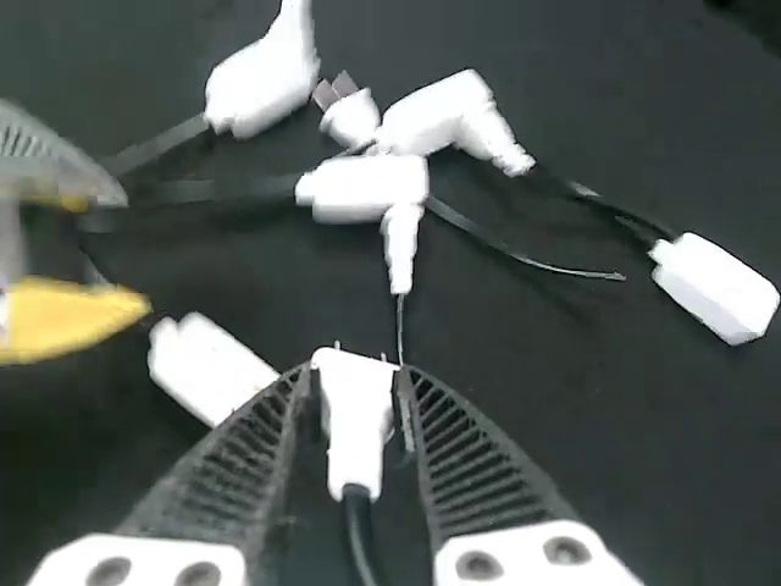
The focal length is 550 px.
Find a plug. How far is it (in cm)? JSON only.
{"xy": [720, 289], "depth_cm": 27.9}
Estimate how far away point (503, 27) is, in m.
0.323
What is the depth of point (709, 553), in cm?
25.1
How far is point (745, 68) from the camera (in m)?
0.347
